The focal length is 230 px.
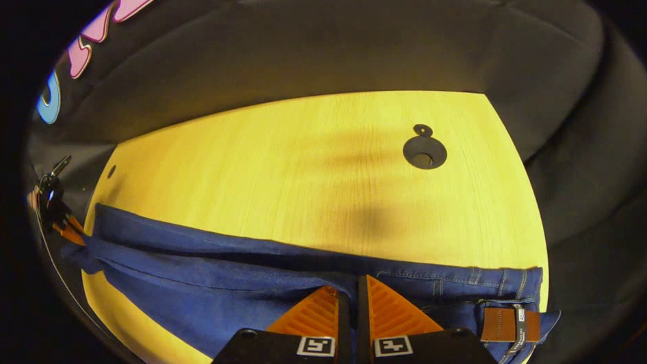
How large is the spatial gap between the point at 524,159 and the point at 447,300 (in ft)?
1.687

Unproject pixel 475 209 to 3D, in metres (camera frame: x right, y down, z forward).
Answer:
(0.172, 0.035, 0.203)

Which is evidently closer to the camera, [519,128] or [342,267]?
[342,267]

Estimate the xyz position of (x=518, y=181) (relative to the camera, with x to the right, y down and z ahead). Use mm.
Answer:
(255, -1, 204)

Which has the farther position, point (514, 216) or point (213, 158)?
point (213, 158)

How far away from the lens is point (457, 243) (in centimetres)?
18.9

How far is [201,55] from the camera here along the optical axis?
0.217 metres

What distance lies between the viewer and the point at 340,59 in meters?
0.246

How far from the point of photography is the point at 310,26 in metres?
0.192

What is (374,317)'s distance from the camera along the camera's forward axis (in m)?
0.090

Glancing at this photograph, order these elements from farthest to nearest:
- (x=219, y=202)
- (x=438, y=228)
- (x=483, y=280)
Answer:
1. (x=219, y=202)
2. (x=438, y=228)
3. (x=483, y=280)

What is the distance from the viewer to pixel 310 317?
0.308 ft

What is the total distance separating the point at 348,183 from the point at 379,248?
0.093 meters

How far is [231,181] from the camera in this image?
0.939 feet

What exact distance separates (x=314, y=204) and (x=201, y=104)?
0.288 m

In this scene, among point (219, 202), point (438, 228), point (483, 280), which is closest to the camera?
point (483, 280)

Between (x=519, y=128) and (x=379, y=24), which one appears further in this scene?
(x=519, y=128)

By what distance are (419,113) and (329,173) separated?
0.556 ft

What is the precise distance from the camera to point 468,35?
0.167 m

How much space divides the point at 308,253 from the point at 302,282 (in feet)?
0.168

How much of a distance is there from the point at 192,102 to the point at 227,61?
12.7 centimetres

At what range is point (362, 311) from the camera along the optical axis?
0.316 ft

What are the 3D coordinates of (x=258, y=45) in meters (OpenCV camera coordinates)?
(-0.088, -0.194, 0.218)
